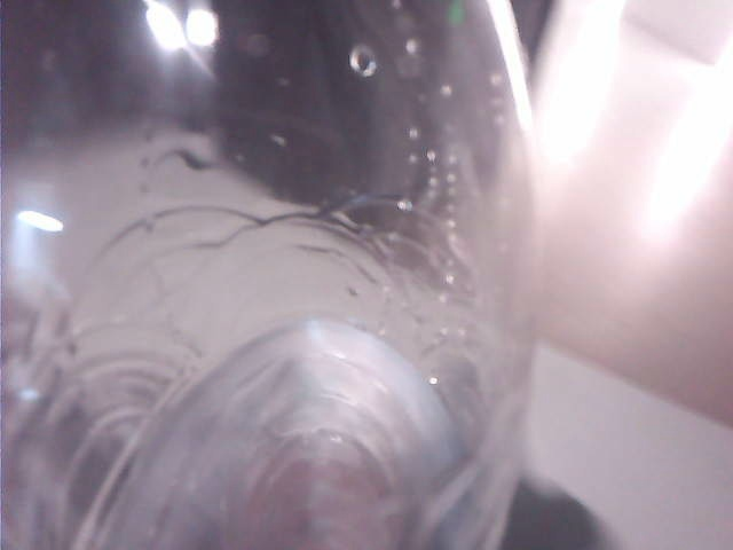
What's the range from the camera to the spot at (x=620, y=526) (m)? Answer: The depth is 0.251m.
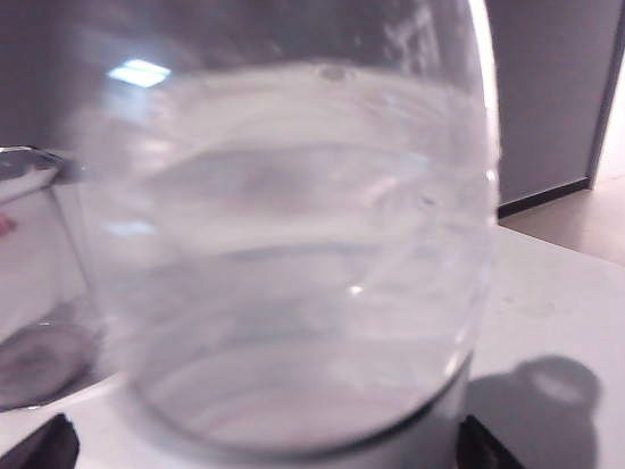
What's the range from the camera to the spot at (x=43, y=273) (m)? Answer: The depth is 0.229m.
